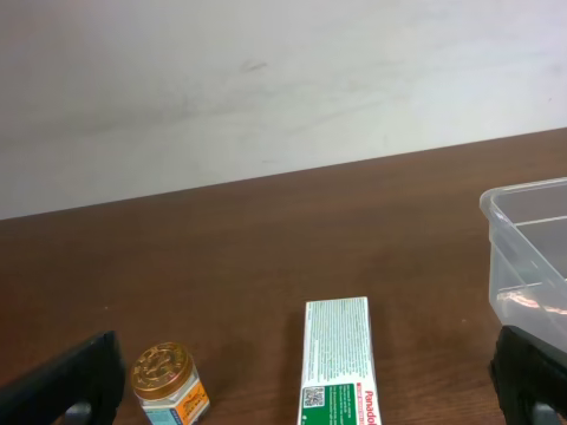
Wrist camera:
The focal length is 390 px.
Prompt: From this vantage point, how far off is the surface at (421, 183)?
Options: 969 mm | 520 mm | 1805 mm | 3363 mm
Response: 520 mm

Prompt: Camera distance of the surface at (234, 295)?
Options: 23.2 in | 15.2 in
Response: 15.2 in

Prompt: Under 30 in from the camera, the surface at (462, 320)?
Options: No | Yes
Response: Yes

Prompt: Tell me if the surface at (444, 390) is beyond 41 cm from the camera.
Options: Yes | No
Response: No

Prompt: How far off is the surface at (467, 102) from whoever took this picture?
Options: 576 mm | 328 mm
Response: 576 mm

